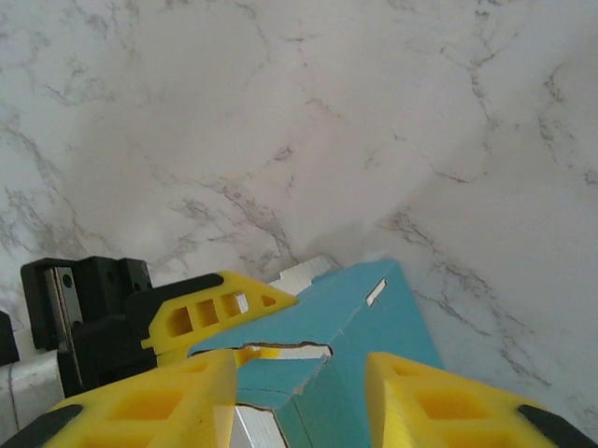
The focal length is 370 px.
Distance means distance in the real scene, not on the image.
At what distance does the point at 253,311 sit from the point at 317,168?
0.359ft

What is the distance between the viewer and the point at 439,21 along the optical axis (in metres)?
0.199

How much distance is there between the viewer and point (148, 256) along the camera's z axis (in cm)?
29.3

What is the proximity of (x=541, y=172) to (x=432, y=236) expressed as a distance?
64 millimetres

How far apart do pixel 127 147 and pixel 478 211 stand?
0.255 metres

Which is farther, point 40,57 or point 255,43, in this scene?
point 40,57

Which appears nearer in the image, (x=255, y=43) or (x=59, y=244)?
(x=255, y=43)

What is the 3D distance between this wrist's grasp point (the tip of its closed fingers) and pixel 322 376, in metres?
0.017

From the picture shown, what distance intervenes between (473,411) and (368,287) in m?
0.105

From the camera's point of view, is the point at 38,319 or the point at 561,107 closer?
the point at 38,319

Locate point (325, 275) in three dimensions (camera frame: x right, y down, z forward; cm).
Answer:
(1.7, 3.0, 22.8)

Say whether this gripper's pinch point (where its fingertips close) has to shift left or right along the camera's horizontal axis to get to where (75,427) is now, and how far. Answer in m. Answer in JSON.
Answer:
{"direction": "left", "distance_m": 0.036}

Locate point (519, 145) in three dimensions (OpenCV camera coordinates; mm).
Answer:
(116, -43, 192)

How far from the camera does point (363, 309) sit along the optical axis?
147 millimetres

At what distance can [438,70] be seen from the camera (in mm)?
202

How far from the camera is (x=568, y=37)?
7.07 inches

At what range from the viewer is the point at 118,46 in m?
0.280

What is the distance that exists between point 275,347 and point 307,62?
0.587 ft

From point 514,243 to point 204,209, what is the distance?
20.0 cm

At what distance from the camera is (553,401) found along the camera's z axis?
0.200 m

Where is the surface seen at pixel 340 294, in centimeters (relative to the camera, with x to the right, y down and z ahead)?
(1.9, 3.1, 16.8)

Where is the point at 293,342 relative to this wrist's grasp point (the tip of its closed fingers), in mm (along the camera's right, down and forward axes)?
(-2, 2, 29)

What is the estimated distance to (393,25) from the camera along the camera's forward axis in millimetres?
208

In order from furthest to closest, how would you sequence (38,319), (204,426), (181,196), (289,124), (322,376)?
(181,196)
(289,124)
(38,319)
(322,376)
(204,426)

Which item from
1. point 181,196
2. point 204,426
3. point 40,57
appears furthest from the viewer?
point 40,57

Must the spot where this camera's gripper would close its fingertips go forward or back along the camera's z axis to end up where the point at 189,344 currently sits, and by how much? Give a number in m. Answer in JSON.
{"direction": "forward", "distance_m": 0.054}

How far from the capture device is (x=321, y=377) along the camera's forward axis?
0.348 ft
